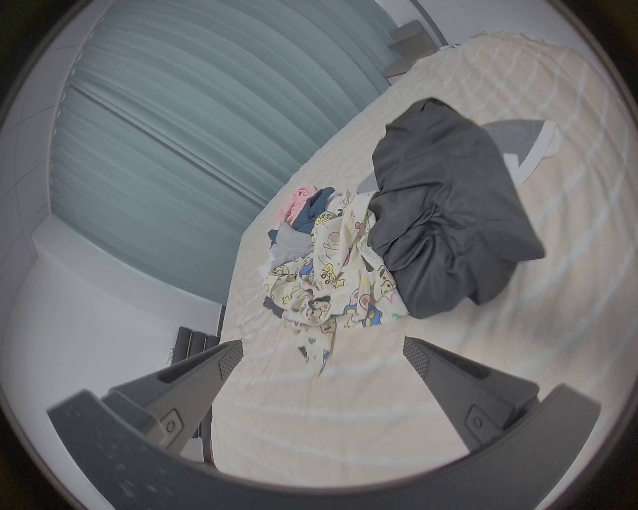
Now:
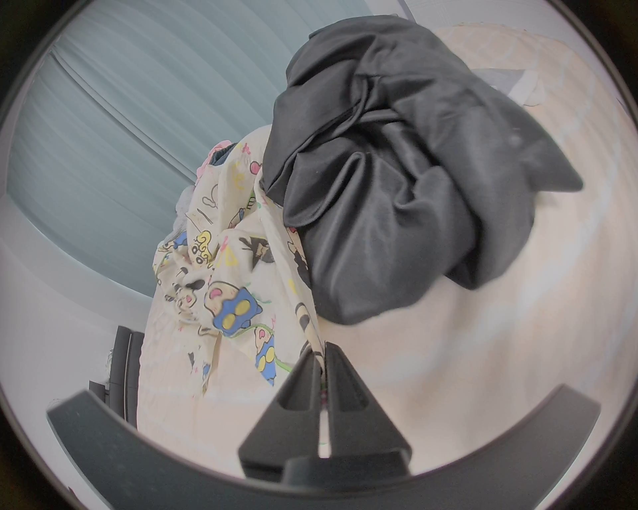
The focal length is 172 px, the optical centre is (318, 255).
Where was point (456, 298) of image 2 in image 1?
[472, 308]
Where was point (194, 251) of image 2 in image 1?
[323, 276]
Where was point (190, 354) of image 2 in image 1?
[301, 347]
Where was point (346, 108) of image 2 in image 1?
[422, 212]
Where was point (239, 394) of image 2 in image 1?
[354, 365]
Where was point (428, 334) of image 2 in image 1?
[459, 323]
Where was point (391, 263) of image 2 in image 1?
[443, 293]
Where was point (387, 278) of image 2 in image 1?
[441, 299]
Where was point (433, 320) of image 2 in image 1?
[461, 317]
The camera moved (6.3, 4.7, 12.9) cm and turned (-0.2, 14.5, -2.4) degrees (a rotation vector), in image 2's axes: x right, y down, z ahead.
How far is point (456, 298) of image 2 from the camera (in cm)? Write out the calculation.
Match in image 1: (472, 308)
Lens distortion: too large to triangulate
Depth: about 8.1 cm
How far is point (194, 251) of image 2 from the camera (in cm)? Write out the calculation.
Match in image 1: (323, 276)
Lens distortion: too large to triangulate
Depth: about 16.0 cm
